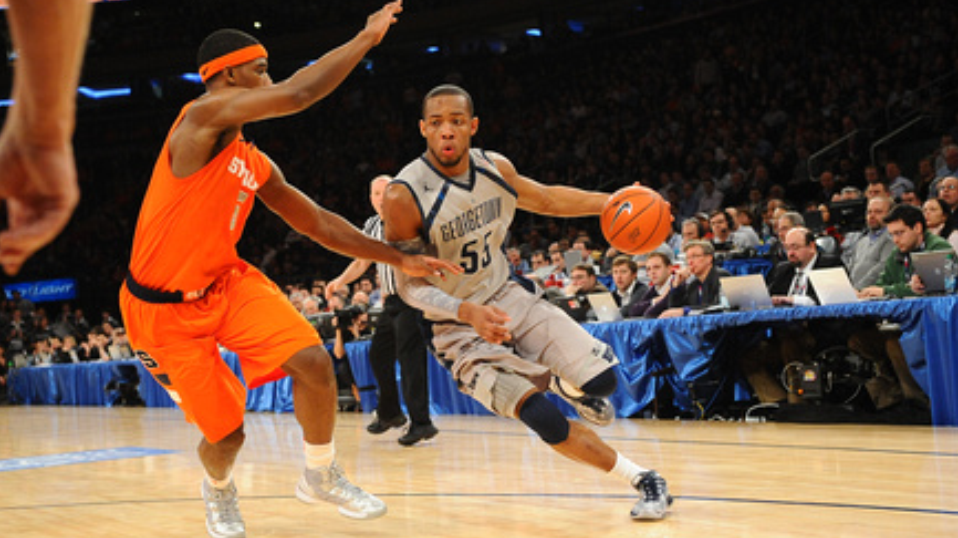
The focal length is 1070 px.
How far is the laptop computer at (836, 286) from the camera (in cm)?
760.2
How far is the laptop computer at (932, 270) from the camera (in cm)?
745.9
